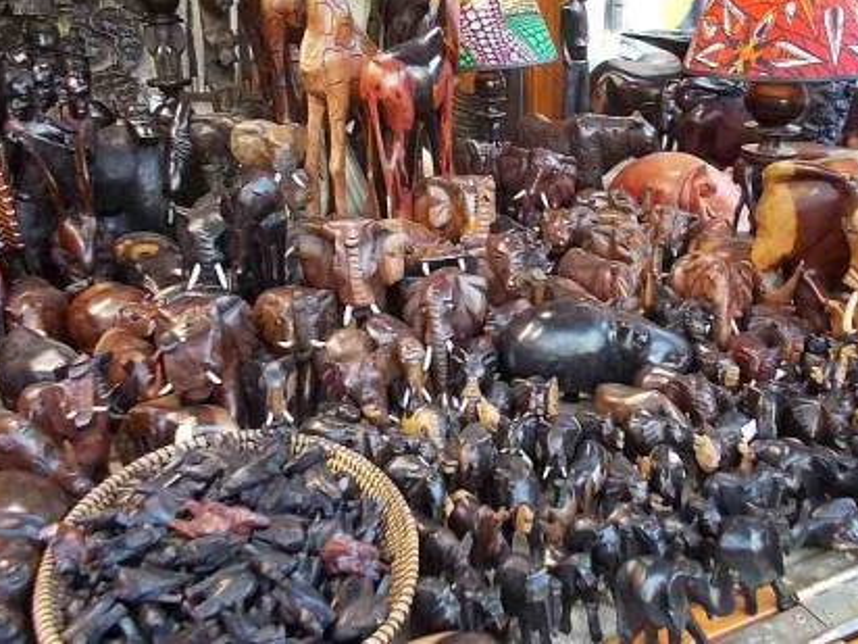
Along the camera's viewing axis, the lamp with orange shade at pixel (794, 1) is 1.27 m out.
Looking through the camera, the wooden hippo carving at pixel (679, 184) is about 1.57 m away.
The distance between the lens and the point at (26, 134) is 1.25 m.
The distance between the lens and the point at (654, 349) is 1.21 m.
The distance between the lens and the point at (398, 459) is 0.99 m.
The z-distance from the camera to the point at (750, 28) is 1.29 m.
